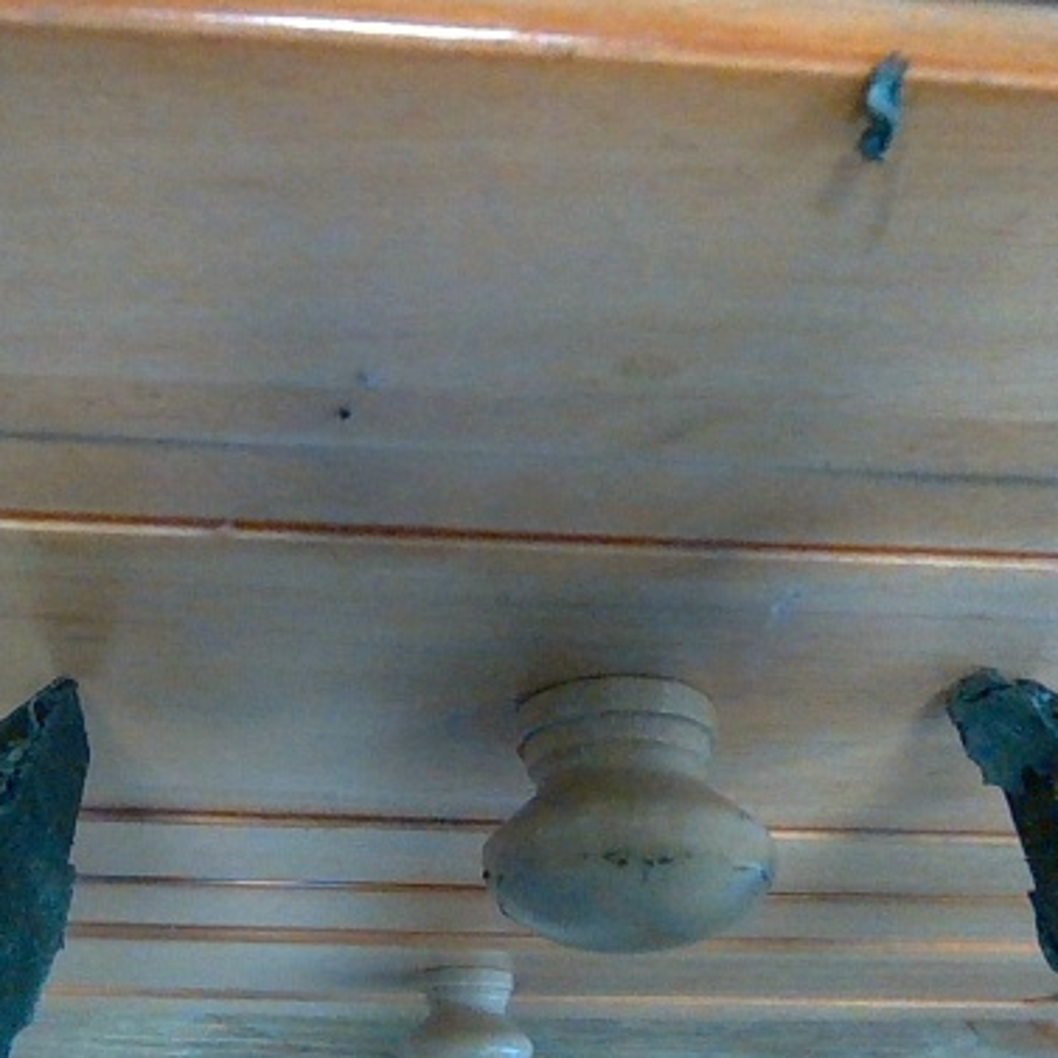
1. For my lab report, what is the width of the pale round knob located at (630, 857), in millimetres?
19 mm.
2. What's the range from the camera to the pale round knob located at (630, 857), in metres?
0.090 m.
